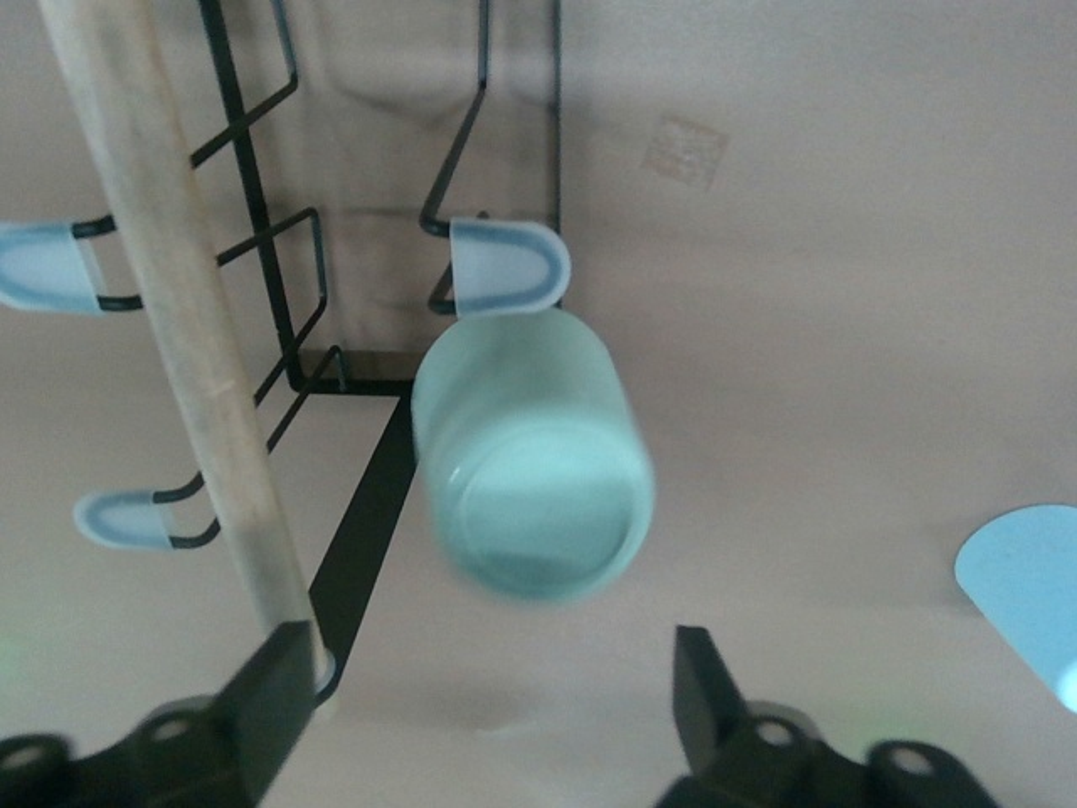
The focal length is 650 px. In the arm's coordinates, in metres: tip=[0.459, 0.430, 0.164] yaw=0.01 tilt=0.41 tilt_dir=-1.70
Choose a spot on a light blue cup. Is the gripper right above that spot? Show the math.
Light blue cup: pixel (532, 453)
Where the gripper would land: (509, 571)
Gap right in the picture ≈ 0.007 m
Gap up in the picture ≈ 0.037 m
Picture right, in the arm's axes = (cos(yaw), sin(yaw)) = (cos(0.01), sin(0.01)) = (1.000, 0.010)
Picture up, in the arm's axes = (-sin(yaw), cos(yaw)) = (-0.010, 1.000)
Move = gap right × picture right + gap up × picture up = 0.007 × (1.000, 0.010) + 0.037 × (-0.010, 1.000) = (0.007, 0.037) m
Target = tip + move = (0.459, 0.430) + (0.007, 0.037) = (0.466, 0.467) m
Distance to move = √(0.007² + 0.037²) = 0.038 m
Lined up (within 0.02 m)? 0.038 ≥ 0.02, so no
